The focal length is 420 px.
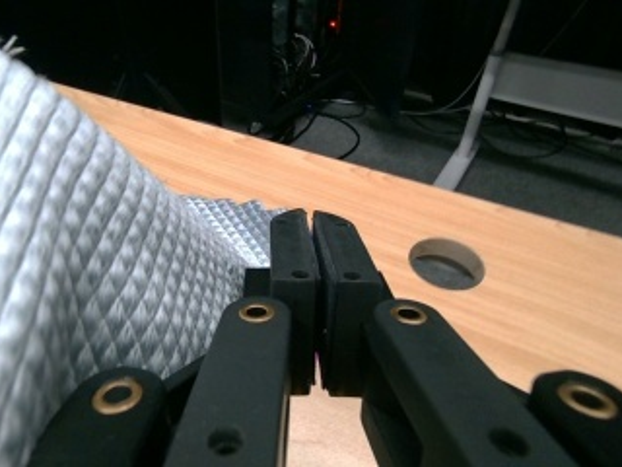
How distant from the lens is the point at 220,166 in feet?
1.226

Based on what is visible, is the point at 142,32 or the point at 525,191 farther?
the point at 525,191

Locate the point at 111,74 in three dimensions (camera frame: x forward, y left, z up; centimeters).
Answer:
(133.8, 66.0, 52.5)

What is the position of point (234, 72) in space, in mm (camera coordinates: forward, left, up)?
(1465, 272, 565)

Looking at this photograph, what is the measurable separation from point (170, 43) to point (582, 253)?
4.658ft

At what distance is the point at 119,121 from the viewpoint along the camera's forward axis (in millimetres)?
432

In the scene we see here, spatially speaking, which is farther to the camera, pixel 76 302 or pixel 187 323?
pixel 187 323

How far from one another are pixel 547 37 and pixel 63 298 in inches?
69.63

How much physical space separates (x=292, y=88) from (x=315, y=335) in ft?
5.458

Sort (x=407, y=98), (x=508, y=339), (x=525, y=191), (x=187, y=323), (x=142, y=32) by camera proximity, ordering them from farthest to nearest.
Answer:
(x=407, y=98) → (x=525, y=191) → (x=142, y=32) → (x=508, y=339) → (x=187, y=323)

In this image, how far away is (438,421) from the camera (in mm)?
53

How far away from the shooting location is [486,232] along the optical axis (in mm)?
321

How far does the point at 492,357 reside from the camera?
0.244m

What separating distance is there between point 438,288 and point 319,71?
5.463ft

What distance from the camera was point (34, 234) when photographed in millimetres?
57

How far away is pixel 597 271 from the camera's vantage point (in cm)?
29.7

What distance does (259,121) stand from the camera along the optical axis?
1.560 meters

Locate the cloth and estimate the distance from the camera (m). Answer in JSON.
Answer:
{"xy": [55, 263], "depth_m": 0.060}
